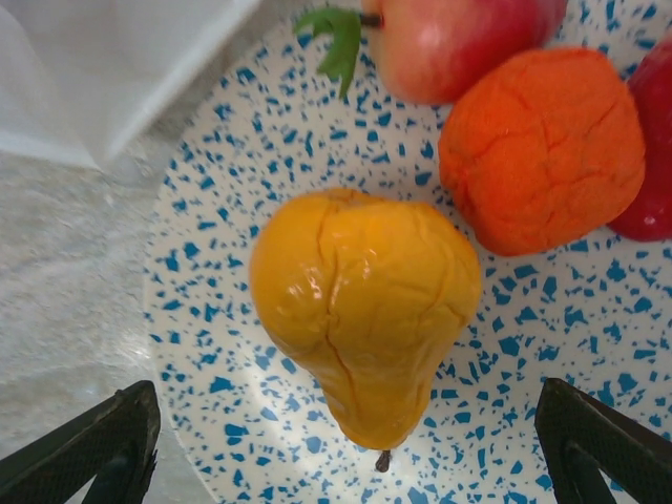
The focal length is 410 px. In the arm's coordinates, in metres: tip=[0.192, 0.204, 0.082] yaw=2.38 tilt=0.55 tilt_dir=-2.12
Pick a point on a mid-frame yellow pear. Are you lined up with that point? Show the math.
Mid-frame yellow pear: pixel (362, 305)
Spot straight below the gripper: (357, 384)
Gap right in the picture: about 0.003 m
Gap up in the picture: about 0.022 m
Picture right, in the arm's axes = (cos(yaw), sin(yaw)) = (cos(2.38), sin(2.38)) = (-0.724, 0.690)
Picture up, in the arm's axes = (-sin(yaw), cos(yaw)) = (-0.690, -0.724)
Move = gap right * picture right + gap up * picture up = 0.003 * (-0.724, 0.690) + 0.022 * (-0.690, -0.724) = (-0.017, -0.014) m
Goal = tip + move = (0.192, 0.204) + (-0.017, -0.014) = (0.175, 0.190) m
Length of the move = sqrt((-0.017)^2 + (-0.014)^2) = 0.022 m
Lined up (within 0.02 m)? 0.022 >= 0.02, so no
